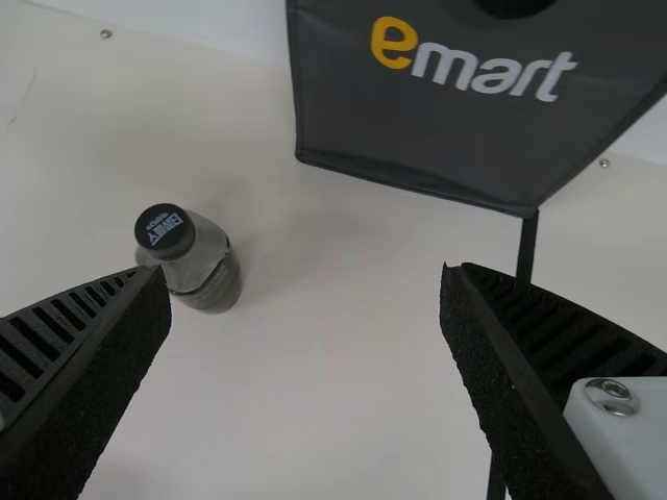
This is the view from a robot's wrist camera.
what is distance between the spot at pixel column 502, row 234 and the spot at pixel column 412, row 23
[millimeters] A rough figure will do. Tell me briefly.
Answer: Estimated: 283 millimeters.
Now determine: the spot at pixel column 211, row 206 or the spot at pixel column 283, row 400, which is farther from the camera? Use a full sentence.
Answer: The spot at pixel column 211, row 206 is the more distant one.
Locate a bottle and estimate the distance from the camera (millimeters).
Answer: column 199, row 267, 319 millimeters
